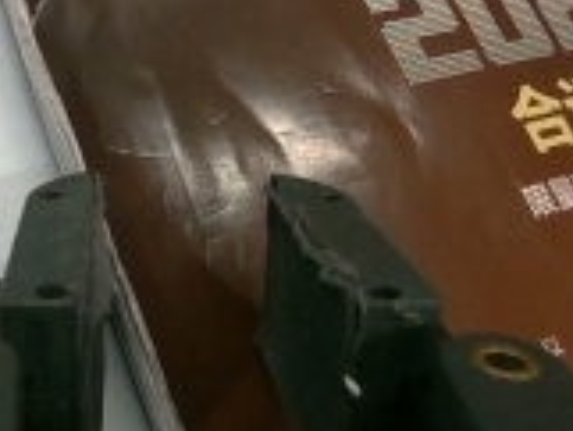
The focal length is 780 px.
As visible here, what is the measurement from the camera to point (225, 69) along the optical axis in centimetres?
11.7

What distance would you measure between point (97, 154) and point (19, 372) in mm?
39

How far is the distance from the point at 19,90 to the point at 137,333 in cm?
4.1

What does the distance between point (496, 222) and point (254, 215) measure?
4.6 cm

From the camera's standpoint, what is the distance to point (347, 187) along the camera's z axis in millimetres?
119

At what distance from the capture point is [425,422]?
0.246ft

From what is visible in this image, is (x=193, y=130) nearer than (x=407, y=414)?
No

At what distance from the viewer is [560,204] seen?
0.14m

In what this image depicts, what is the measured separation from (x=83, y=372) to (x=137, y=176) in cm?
3.5

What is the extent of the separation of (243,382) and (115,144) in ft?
0.11

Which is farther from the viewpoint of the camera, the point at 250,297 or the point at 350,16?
the point at 350,16

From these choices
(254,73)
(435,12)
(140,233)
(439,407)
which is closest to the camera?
(439,407)

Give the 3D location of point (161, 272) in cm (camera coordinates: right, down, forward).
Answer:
(-1.6, 0.7, 9.6)

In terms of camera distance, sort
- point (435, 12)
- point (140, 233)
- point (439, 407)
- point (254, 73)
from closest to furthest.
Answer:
point (439, 407), point (140, 233), point (254, 73), point (435, 12)

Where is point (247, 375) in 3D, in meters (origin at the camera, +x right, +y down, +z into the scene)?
(-0.005, 0.019, 0.095)

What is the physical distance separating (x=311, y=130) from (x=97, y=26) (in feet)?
0.12

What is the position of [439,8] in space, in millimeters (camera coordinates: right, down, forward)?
(28, -39, 152)

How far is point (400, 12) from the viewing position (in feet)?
0.48

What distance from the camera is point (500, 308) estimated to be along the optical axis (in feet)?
0.40

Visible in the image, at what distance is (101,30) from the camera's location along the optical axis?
0.352 ft

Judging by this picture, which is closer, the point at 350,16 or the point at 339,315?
the point at 339,315

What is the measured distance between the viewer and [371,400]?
0.07m

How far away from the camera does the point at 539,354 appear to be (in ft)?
0.24
